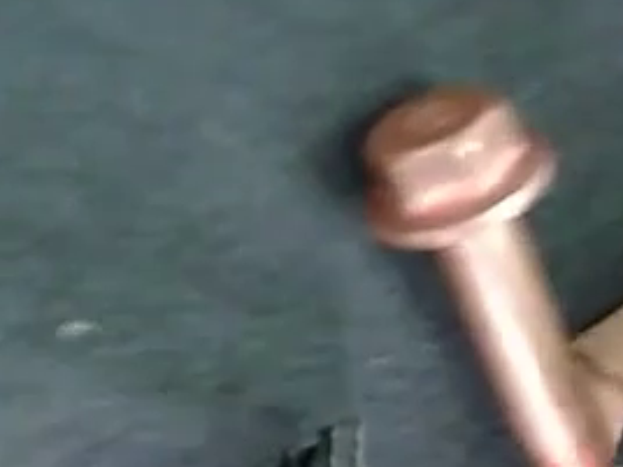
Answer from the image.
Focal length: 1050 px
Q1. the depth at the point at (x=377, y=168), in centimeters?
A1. 13.0 centimeters, roughly.

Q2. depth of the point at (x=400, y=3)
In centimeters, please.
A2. Estimated at 13.2 centimeters.

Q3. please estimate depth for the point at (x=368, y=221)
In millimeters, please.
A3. 133 millimeters from the camera.

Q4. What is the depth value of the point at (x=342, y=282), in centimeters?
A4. About 13.4 centimeters.

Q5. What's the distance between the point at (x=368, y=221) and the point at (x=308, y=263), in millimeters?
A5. Around 9 millimeters, point to point.

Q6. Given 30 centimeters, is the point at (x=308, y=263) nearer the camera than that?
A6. yep

